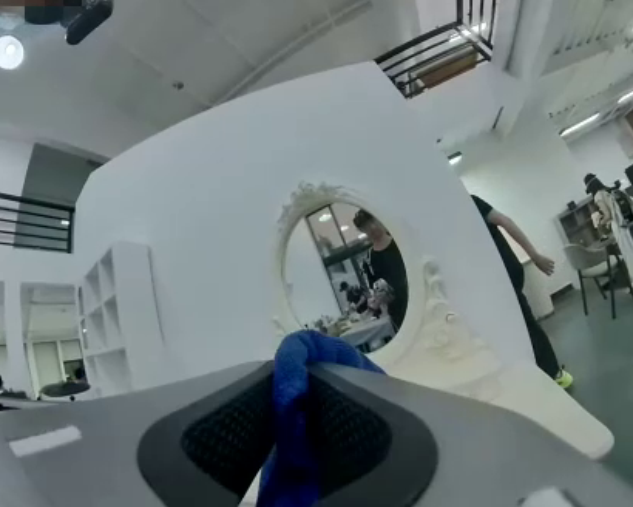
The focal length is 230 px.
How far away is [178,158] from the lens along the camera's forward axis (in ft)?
4.862

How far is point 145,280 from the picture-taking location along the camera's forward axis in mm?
1421

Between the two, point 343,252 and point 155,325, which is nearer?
point 343,252

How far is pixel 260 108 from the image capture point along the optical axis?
3.905ft

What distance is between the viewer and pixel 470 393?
0.644 metres

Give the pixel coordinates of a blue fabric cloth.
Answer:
(284, 461)

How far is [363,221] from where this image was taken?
0.921 meters

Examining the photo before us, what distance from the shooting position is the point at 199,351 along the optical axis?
3.967 ft

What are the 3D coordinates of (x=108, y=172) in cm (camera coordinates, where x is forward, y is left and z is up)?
(213.5, 253.8, 98.7)

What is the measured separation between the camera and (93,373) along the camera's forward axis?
57.78 inches

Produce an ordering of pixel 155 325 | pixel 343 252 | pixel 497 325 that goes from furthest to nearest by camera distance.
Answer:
pixel 155 325, pixel 343 252, pixel 497 325

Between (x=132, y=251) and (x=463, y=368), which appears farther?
(x=132, y=251)

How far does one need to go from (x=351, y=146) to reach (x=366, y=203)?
0.930 feet

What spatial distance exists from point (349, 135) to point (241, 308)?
96.2 cm

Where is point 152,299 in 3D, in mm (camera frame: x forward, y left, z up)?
(1420, 1158, -340)

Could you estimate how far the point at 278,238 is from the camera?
0.998m

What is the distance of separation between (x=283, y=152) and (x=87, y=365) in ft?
8.378

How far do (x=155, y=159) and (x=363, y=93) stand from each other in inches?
68.93
